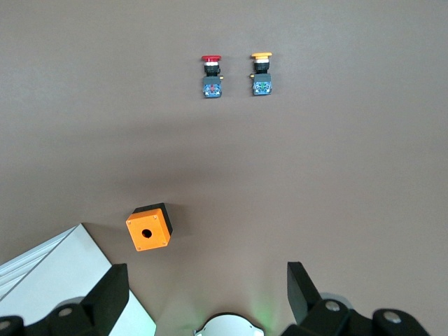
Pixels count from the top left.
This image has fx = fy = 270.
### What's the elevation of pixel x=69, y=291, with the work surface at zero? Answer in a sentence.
It's 0.152 m up.

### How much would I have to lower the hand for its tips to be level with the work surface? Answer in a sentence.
I'd estimate 0.435 m.

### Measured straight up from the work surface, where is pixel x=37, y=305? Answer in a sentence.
It's 0.218 m up.

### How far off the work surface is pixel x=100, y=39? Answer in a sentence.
It's 0.000 m up.

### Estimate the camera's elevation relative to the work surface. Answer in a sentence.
It's 0.573 m up.

